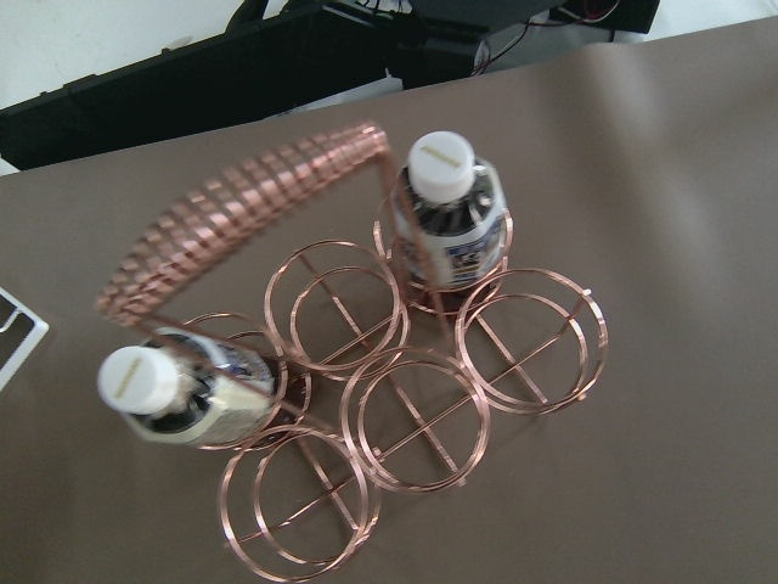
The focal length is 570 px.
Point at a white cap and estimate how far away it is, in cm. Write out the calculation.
Position in the image: (441, 158)
Opposite edges: (440, 132), (440, 203)
Size in the image = 203 - 132 = 71 px
Real size ≈ 3.4 cm
Distance from the camera = focal length * real size / size in the image = 570 * 3.4 / 71 = 27.3 cm
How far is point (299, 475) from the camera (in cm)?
43.9
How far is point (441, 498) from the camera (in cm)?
42.5
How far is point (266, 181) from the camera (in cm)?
15.4
